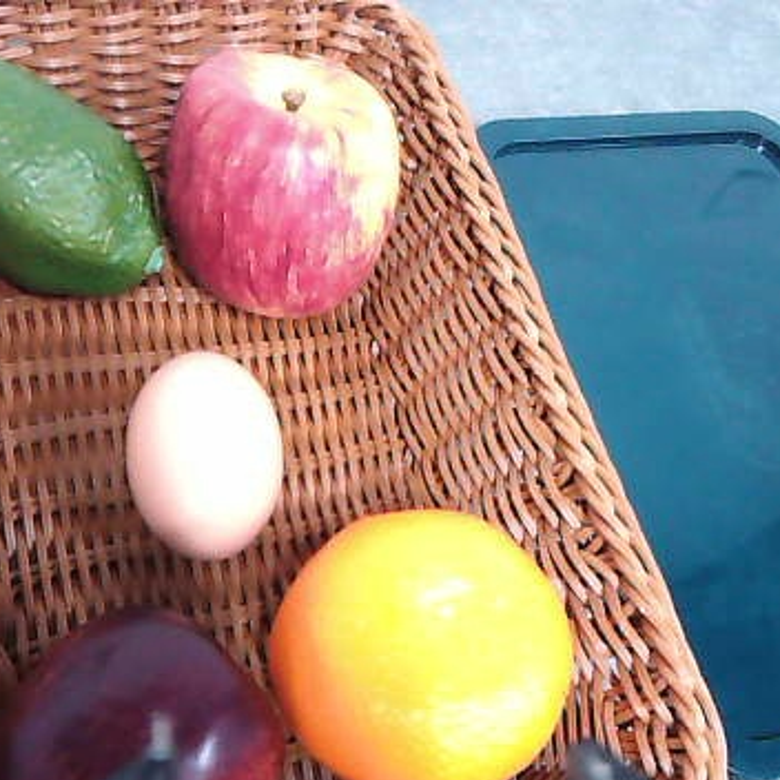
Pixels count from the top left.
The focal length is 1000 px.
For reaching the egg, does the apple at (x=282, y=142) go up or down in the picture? down
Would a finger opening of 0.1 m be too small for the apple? no
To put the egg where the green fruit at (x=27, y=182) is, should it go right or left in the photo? left
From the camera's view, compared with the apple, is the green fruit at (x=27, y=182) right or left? left
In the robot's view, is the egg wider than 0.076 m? no
